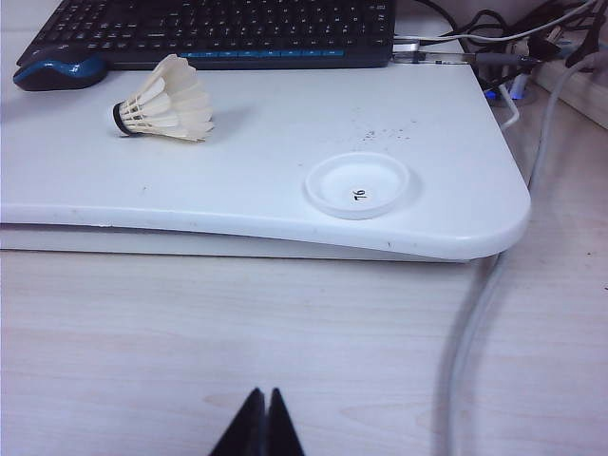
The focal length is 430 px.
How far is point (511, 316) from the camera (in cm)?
27.9
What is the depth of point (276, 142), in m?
0.349
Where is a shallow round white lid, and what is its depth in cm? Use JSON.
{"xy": [357, 184], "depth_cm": 29.4}
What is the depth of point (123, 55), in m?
0.491
